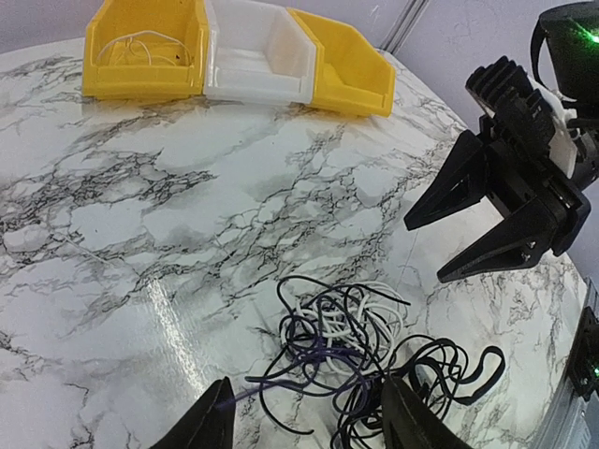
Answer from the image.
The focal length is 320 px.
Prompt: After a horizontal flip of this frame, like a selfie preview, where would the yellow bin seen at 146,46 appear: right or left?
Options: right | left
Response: right

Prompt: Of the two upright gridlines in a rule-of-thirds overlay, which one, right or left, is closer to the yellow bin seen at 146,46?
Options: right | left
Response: left

